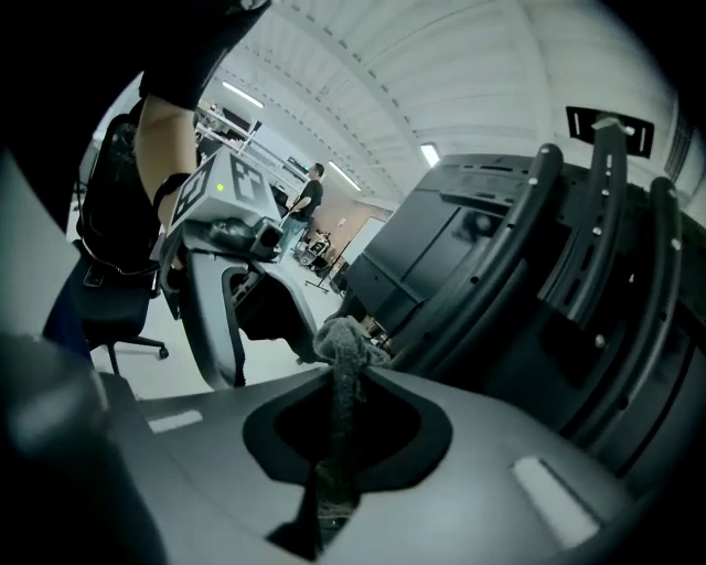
Is the surface at (408, 158) nearer than 2 m to the camera or not? -> no
What is the range offset of the surface at (248, 242) behind the cloth at (345, 351)? [meters] Number only. -> 0.030
Say which is more distant from the camera: the surface at (311, 359) or the surface at (409, 216). -> surface at (409, 216)
What's the length of the vector from the cloth at (345, 351) to the surface at (248, 242)? [meters] Number only. -> 0.118
How far off is the surface at (248, 381) from whoever took this picture? [meters] Number only. -> 1.044
closer to camera: the surface at (419, 190) or the surface at (235, 297)? -> surface at (235, 297)
how far away is the surface at (409, 216) from the surface at (408, 158)
[meters] Number only. -> 2.790
